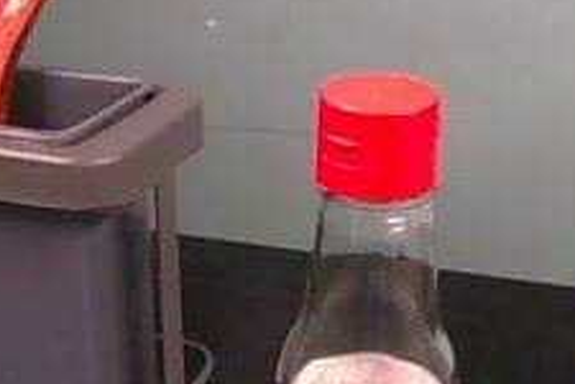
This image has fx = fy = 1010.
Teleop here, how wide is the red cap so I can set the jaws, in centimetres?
Just about 2.7 cm.
